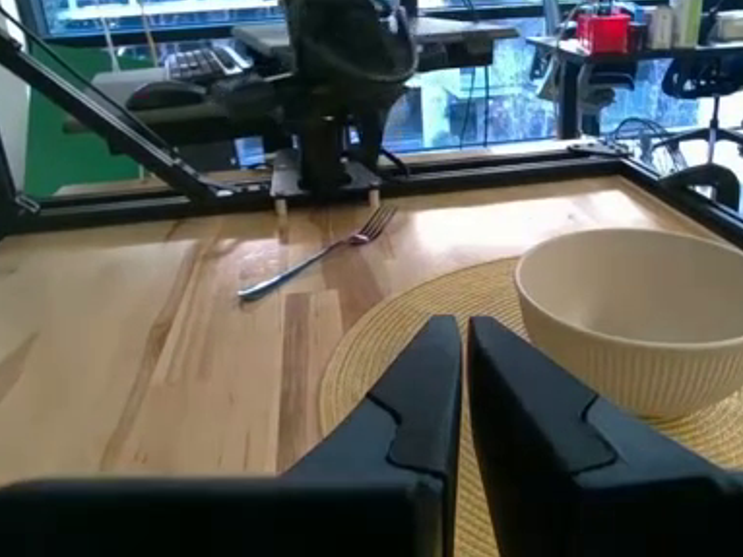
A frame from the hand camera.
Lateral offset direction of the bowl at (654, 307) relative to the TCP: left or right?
Right.
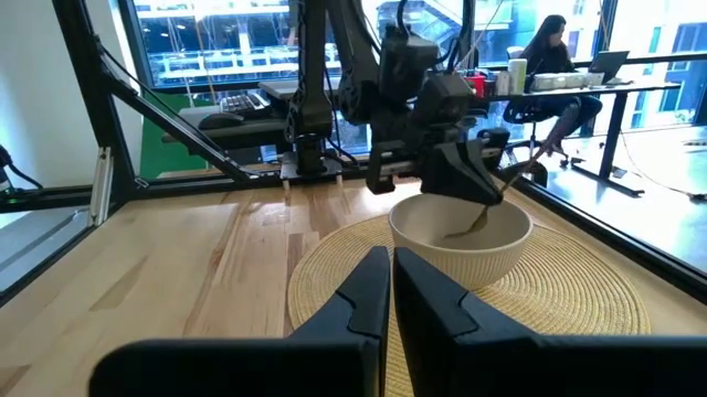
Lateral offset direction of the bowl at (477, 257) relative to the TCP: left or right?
Right.
